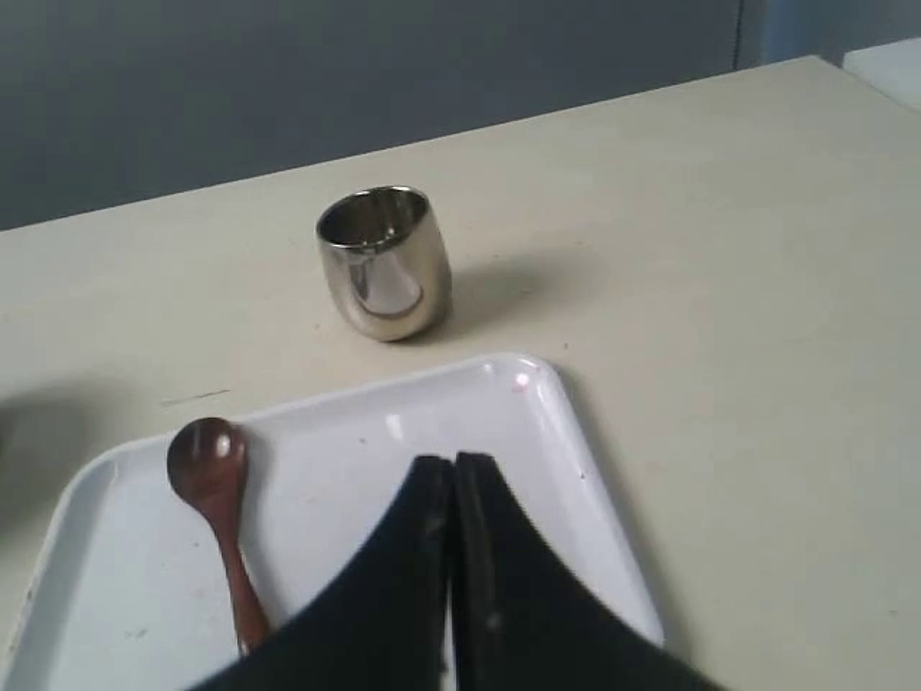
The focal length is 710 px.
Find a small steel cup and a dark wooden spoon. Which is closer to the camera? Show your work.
Small steel cup: pixel (383, 262), depth ≈ 38.1 cm
Dark wooden spoon: pixel (216, 504), depth ≈ 34.0 cm
Compare the depths: 34.0 < 38.1
Answer: dark wooden spoon
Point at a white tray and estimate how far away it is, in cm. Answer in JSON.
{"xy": [475, 403], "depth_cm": 37.0}
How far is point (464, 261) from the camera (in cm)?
47.9
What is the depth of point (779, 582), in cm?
26.7
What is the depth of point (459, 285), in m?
0.458
